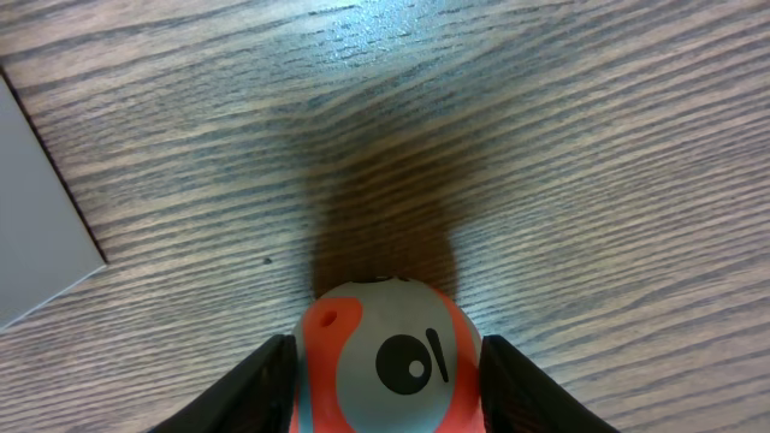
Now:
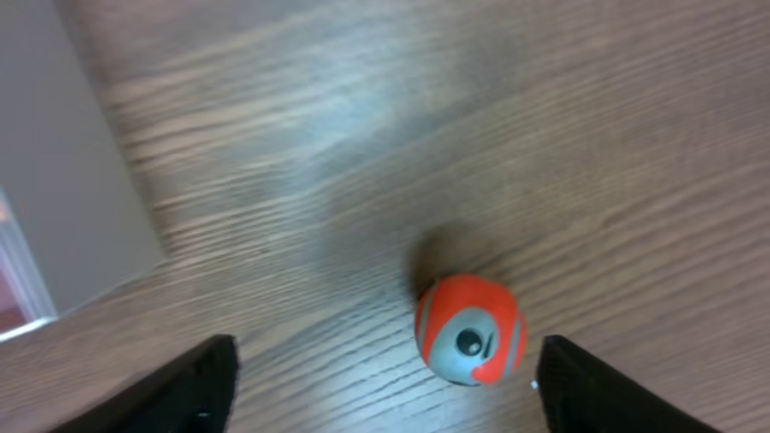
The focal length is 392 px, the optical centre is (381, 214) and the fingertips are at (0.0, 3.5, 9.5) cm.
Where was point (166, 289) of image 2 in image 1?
[108, 311]
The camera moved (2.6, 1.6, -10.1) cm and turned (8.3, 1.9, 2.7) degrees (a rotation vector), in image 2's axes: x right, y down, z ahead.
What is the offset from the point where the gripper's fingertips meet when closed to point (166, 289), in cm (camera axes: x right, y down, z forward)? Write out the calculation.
Match in image 1: (108, 311)
Lens distortion: small
Corrected for the turn = (108, 311) rotated by (-8.3, -1.9, -2.7) degrees = (80, 392)
Shift in y = 392 − 289 = 103 px
Pixels from centre = 392 − 214 = 178 px
Depth = (focal length × move down − pixels from centre × move ahead) / shift = (392 × 1.6 − 178 × (-10.1)) / 103 = (627.2 − (-1797.8)) / 103 = 2425 / 103 = 23.5 cm
Right of the camera ≈ -13.0 cm
Down from the camera ≈ 4.5 cm
From the fingertips = (right, down, depth) − fingertips = (-13.0, 4.5, 23.5) − (0.0, 3.5, 9.5) = (-13.0, 1.0, 14.0) cm
Would the fingertips close on that exact spot? no
